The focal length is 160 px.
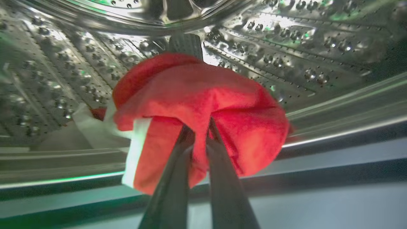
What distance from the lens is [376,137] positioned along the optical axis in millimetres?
107

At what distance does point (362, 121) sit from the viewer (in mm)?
111

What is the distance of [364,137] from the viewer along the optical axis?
11.0 centimetres

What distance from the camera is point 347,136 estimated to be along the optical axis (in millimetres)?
115

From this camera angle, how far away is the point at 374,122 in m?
0.106
